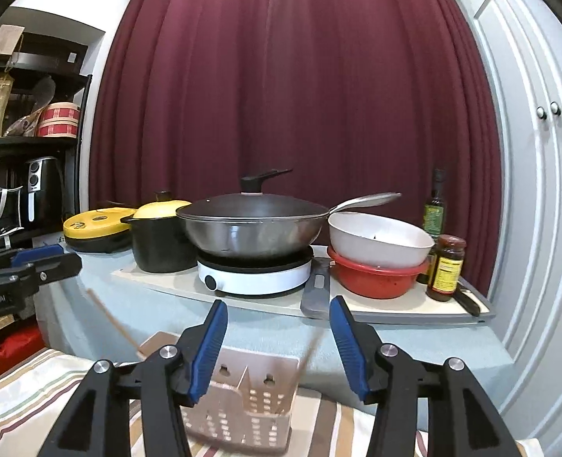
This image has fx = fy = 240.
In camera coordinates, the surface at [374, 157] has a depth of 757 mm.
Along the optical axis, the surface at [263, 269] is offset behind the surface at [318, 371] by 100 mm.
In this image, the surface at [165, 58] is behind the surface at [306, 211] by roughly 382 mm.
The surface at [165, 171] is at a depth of 934 mm.
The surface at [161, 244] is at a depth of 539 mm.
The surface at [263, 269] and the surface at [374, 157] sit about 585 mm from each other.
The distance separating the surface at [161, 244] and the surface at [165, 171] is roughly 531 mm.
